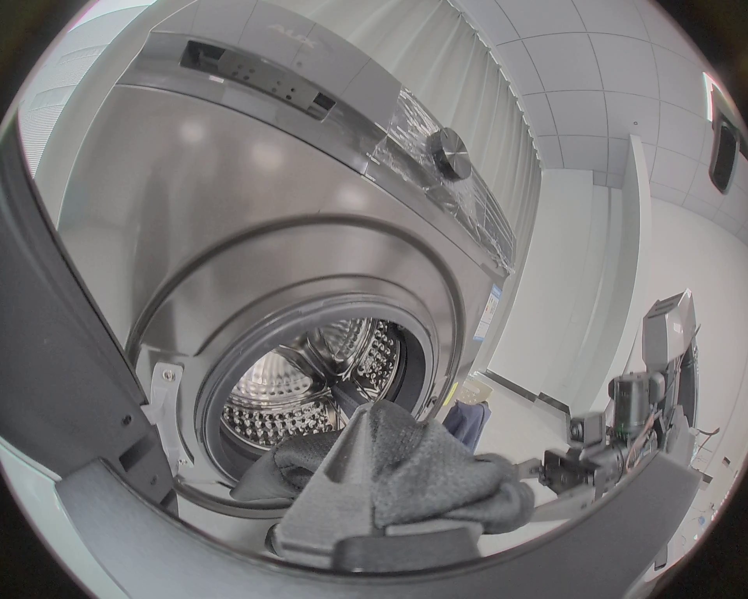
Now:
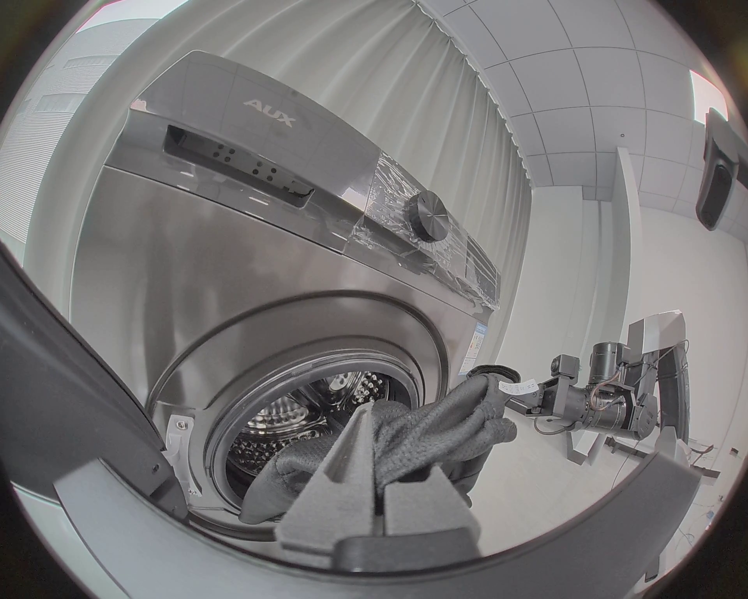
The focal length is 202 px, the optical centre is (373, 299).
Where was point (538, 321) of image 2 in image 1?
[543, 304]
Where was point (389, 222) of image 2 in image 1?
[412, 150]
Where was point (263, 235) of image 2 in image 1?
[278, 145]
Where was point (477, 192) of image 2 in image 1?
[487, 166]
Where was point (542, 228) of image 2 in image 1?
[550, 209]
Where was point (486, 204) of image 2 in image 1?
[496, 180]
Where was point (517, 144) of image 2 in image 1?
[528, 123]
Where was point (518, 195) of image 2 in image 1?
[528, 174]
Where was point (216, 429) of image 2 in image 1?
[209, 381]
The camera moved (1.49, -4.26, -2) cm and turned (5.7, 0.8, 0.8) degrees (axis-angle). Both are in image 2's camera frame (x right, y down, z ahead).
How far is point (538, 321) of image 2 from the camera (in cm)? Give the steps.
Same point in image 1: (543, 304)
Lens distortion: too large to triangulate
Depth by eye ≈ 185.4 cm
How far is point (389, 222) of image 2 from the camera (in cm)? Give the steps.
Same point in image 1: (412, 150)
Lens distortion: too large to triangulate
Depth by eye ≈ 18.4 cm
